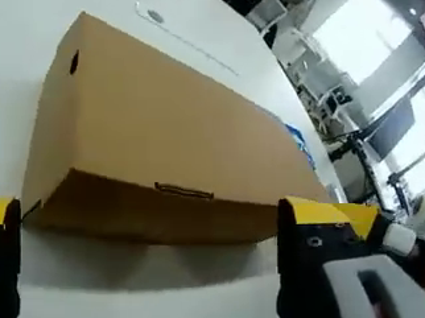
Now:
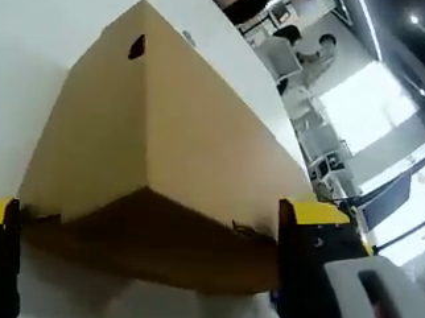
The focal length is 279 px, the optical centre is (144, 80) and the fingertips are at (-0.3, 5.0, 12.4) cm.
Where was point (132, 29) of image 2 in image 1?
[74, 45]
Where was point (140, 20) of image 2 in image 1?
[80, 35]
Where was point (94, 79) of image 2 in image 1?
[53, 91]
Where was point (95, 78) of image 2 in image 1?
[54, 90]
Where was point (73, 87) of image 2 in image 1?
[45, 98]
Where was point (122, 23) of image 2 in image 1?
[68, 39]
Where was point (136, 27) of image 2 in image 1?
[77, 42]
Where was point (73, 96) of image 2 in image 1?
[45, 105]
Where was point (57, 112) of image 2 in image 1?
[38, 119]
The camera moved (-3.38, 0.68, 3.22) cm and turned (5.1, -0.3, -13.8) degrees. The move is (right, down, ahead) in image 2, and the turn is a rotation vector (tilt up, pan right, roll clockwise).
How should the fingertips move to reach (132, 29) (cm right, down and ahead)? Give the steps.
Same point in image 1: (74, 45)
Lens distortion: small
Corrected for the turn = (74, 45) rotated by (-5.1, 0.3, 13.8) degrees = (84, 55)
Shift in x = 84 - 132 = -48 px
Pixels from centre = 84 - 144 = -60 px
Depth = (focal length * move right - pixels from centre * move ahead) / shift = (279 * (-3.38) - (-60) * 3.22) / (-48) = (-943.02 - (-193.2)) / (-48) = -749.82 / (-48) = 15.6 cm
Right of the camera = (x - centre x) * depth / focal length = (132 - 144) * 15.6 / 279 = -0.7 cm
Down from the camera = (y - centre y) * depth / focal length = (29 - 80) * 15.6 / 279 = -2.9 cm
Offset = (right, down, depth) - fingertips = (-0.7, -2.9, 15.6) - (-0.3, 5.0, 12.4) = (-0.4, -7.9, 3.2) cm
Would closing now pinch that exact spot? no
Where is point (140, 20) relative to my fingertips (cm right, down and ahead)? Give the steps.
Same point in image 1: (80, 35)
Lens distortion: small
Corrected for the turn = (80, 35) rotated by (-5.1, 0.3, 13.8) degrees = (92, 46)
Shift in x = 92 - 140 = -48 px
Pixels from centre = 92 - 144 = -52 px
Depth = (focal length * move right - pixels from centre * move ahead) / shift = (279 * (-3.38) - (-52) * 3.22) / (-48) = (-943.02 - (-167.44)) / (-48) = -775.58 / (-48) = 16.2 cm
Right of the camera = (x - centre x) * depth / focal length = (140 - 144) * 16.2 / 279 = -0.2 cm
Down from the camera = (y - centre y) * depth / focal length = (20 - 80) * 16.2 / 279 = -3.5 cm
Offset = (right, down, depth) - fingertips = (-0.2, -3.5, 16.2) - (-0.3, 5.0, 12.4) = (0.1, -8.5, 3.8) cm
Would closing now pinch that exact spot? no
